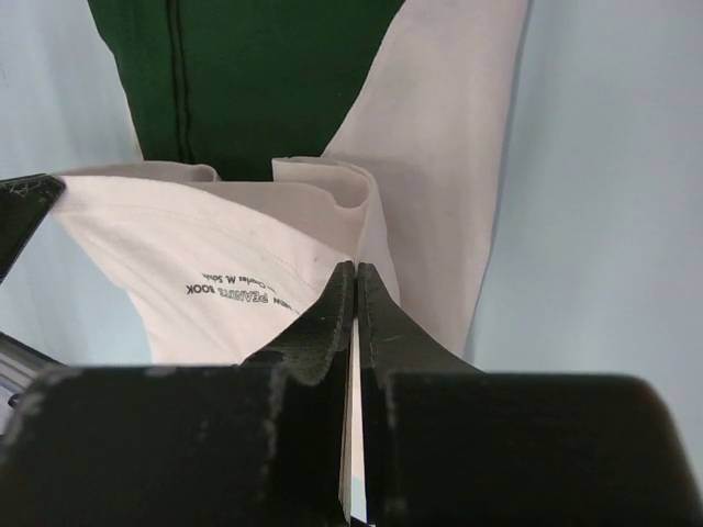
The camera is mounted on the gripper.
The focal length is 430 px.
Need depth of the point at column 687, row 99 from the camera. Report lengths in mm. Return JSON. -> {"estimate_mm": 178}
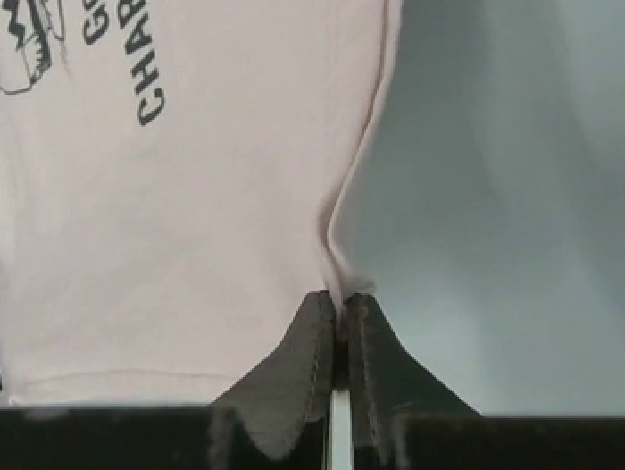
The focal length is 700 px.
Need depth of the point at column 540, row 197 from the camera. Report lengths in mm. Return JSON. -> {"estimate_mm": 200}
